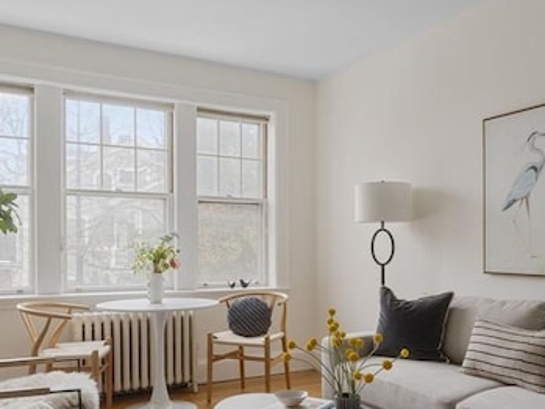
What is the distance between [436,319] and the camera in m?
3.34

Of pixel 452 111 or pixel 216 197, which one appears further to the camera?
pixel 216 197

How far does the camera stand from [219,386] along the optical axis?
15.0 feet

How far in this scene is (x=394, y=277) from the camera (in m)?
4.34

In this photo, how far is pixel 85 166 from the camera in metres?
4.55

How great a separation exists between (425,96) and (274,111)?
1545mm

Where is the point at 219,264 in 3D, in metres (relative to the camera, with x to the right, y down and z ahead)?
(-0.47, 0.55, 4.99)

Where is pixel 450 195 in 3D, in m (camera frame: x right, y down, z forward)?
(1.27, -0.06, 3.89)

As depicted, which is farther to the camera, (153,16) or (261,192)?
(261,192)

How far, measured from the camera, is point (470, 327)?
3.26 metres

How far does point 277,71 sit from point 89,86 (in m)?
1.64

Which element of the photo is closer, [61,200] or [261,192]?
[61,200]

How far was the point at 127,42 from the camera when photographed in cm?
451

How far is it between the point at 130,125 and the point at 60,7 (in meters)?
1.12

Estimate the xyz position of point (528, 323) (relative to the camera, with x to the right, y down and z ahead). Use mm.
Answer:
(1404, 654, 2922)

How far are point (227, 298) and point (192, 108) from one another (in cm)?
166

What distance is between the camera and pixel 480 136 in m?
3.68

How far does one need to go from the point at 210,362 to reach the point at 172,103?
7.25ft

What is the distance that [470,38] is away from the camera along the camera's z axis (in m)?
3.78

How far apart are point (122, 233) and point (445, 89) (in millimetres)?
2775

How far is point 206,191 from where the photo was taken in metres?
4.98
